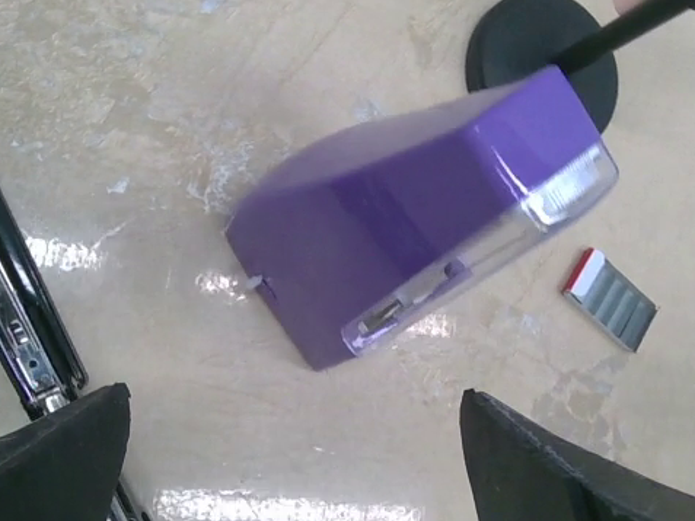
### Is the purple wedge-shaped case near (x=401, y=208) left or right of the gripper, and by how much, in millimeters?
My estimate is 32 millimeters right.

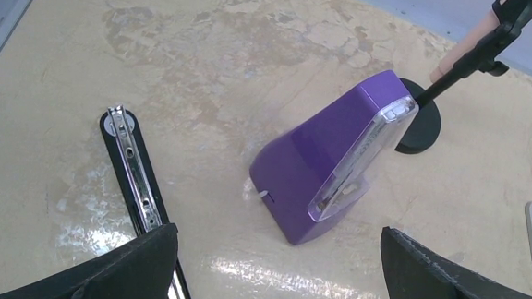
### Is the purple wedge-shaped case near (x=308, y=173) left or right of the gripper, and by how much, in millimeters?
My estimate is 17 millimeters right.

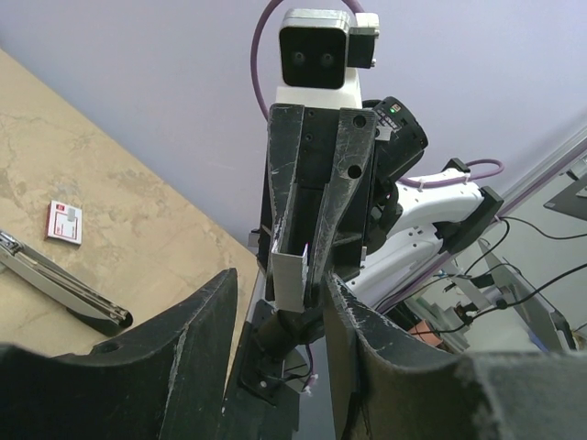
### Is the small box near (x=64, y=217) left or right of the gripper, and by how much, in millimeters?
My estimate is 300 millimeters left.

